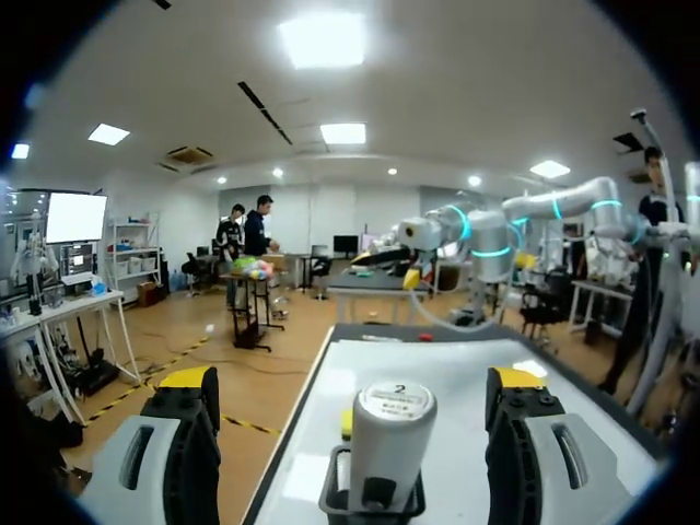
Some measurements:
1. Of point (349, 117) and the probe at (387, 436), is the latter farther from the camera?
no
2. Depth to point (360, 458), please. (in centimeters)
Point (360, 458) sits about 10.1 centimeters away.
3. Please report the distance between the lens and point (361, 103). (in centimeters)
It's roughly 211.3 centimeters from the lens.
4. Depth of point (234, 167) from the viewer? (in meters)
3.632 meters or so.
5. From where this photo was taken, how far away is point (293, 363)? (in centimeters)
Estimated at 191.4 centimeters.
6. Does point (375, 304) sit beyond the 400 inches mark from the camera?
no
